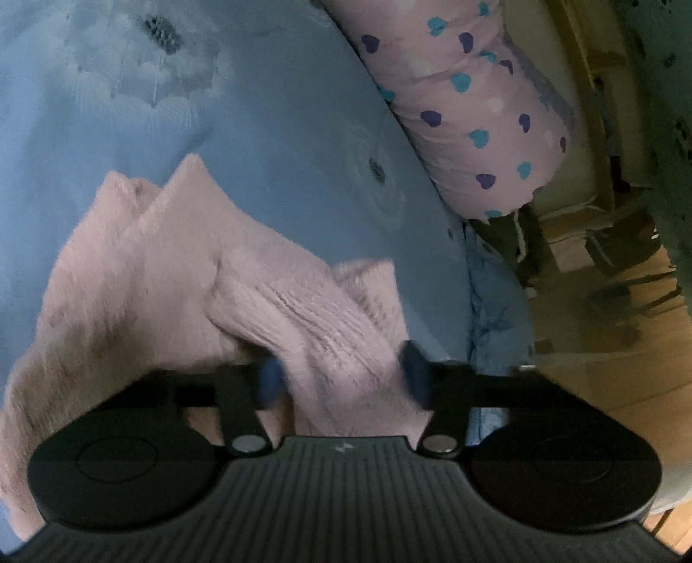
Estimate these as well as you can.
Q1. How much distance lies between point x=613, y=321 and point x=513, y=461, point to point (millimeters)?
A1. Roughly 1167 millimeters.

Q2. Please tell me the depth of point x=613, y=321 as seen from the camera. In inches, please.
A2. Roughly 32.5 inches.

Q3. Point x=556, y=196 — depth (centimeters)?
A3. Roughly 117.8 centimeters.

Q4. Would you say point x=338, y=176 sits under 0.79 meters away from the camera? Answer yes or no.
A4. Yes.

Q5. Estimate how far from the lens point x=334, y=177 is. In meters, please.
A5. Roughly 0.358 meters.

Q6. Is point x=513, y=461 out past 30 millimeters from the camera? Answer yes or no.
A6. Yes.

